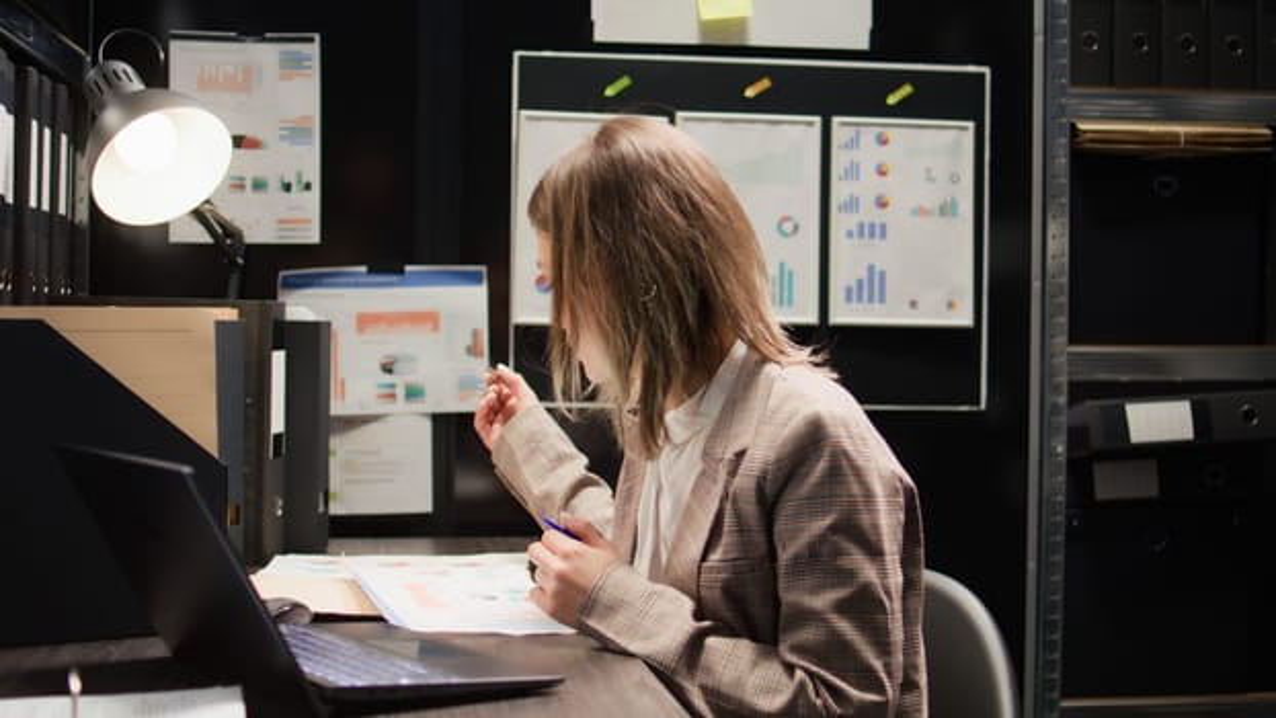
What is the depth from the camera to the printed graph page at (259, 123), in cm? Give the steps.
Edge pixels: (246, 36), (247, 243)
Actual size parallel to the image plane ≈ 35.4 cm
Size in the image = √((247 - 246)² + (243 - 36)²) = 207 px
Focal length ≈ 1230 px
Depth = focal length · actual size / size in the image = 1230 · 35.4 / 207 = 210.3 cm
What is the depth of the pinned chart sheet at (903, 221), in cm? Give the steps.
Edge pixels: (902, 119), (902, 327)
Actual size parallel to the image plane ≈ 37.8 cm
Size in the image = 327 - 119 = 208 px
Depth = focal length · actual size / size in the image = 1230 · 37.8 / 208 = 223.5 cm
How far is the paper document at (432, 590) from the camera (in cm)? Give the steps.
Edge pixels: (254, 576), (572, 632)
Actual size parallel to the image plane ≈ 35.0 cm
Size in the image = √((572 - 254)² + (632 - 576)²) = 323 px
Depth = focal length · actual size / size in the image = 1230 · 35.0 / 323 = 133.3 cm
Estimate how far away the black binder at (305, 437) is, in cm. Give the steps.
Edge pixels: (305, 319), (305, 553)
Actual size parallel to the image plane ≈ 33.1 cm
Size in the image = 553 - 319 = 234 px
Depth = focal length · actual size / size in the image = 1230 · 33.1 / 234 = 174.0 cm
